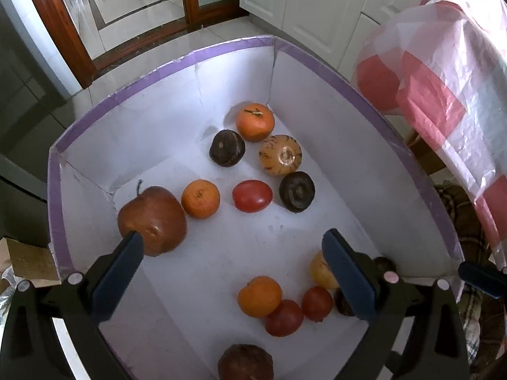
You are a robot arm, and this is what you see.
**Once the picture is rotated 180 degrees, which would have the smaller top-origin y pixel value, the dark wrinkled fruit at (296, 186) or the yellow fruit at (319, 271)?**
the yellow fruit

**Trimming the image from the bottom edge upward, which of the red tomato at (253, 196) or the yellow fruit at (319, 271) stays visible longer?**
the red tomato

